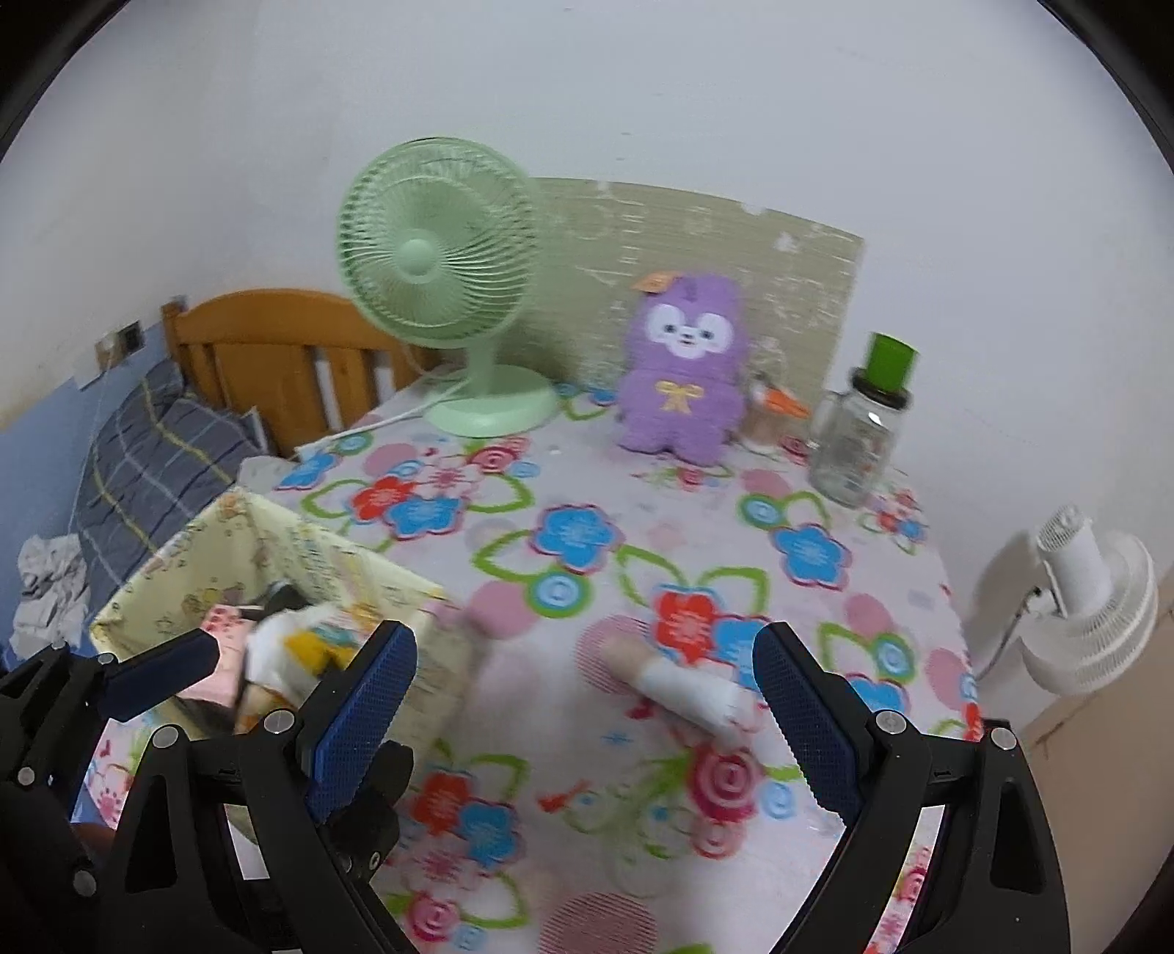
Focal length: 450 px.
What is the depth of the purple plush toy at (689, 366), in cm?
49.0
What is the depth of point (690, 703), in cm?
24.9
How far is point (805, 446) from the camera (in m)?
0.541
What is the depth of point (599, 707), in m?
0.263
